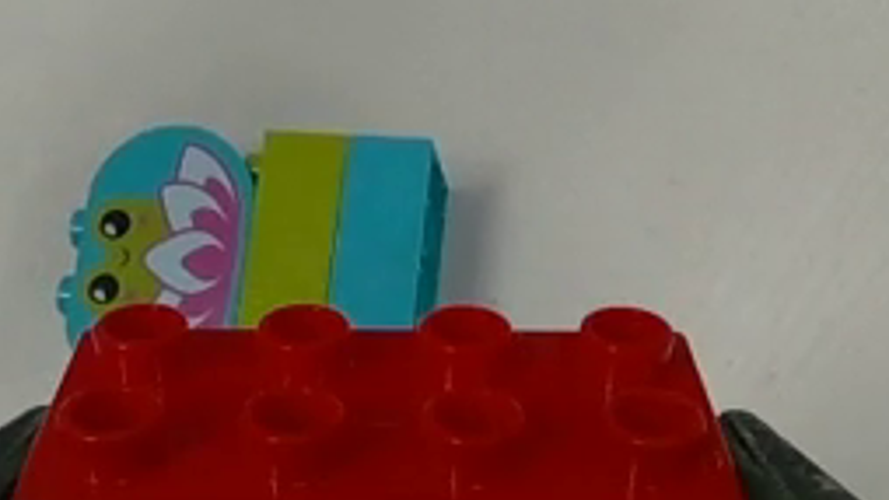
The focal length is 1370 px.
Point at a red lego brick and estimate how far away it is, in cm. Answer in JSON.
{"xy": [295, 494], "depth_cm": 11.7}
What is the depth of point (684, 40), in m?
0.330
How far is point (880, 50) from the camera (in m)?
0.324
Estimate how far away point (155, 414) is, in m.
0.123
